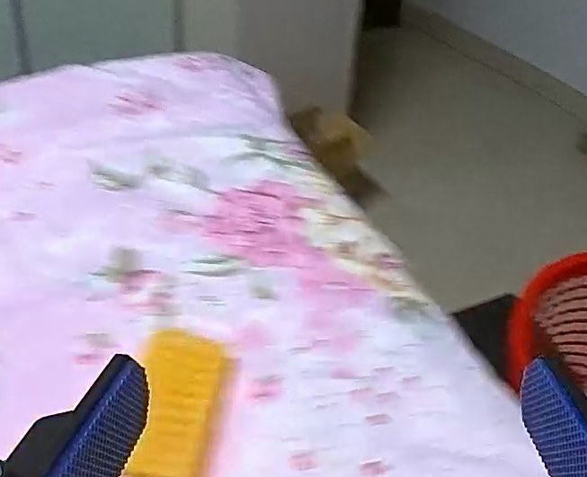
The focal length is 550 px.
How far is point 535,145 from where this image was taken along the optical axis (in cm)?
173.3

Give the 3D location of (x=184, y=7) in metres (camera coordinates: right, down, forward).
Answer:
(-0.262, -0.539, 1.207)

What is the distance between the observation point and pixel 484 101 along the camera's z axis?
1.935 metres

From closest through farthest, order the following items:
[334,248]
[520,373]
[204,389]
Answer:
[204,389] → [520,373] → [334,248]

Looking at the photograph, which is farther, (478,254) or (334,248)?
(478,254)

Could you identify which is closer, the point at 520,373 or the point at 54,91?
the point at 520,373

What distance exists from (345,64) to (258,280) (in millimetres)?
1060

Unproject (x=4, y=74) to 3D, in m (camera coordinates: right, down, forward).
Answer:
(-0.636, -0.351, 1.058)

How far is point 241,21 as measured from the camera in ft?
3.416

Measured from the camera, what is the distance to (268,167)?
0.398 meters

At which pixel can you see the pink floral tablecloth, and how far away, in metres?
(116,198), 0.366 metres

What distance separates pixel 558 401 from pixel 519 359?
225 mm

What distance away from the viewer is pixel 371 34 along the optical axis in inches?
92.06

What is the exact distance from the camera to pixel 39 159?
1.289 ft

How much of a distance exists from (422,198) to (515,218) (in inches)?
10.55

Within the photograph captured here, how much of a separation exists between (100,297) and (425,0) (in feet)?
8.048

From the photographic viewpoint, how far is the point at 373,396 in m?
0.263

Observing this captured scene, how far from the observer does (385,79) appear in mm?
2010
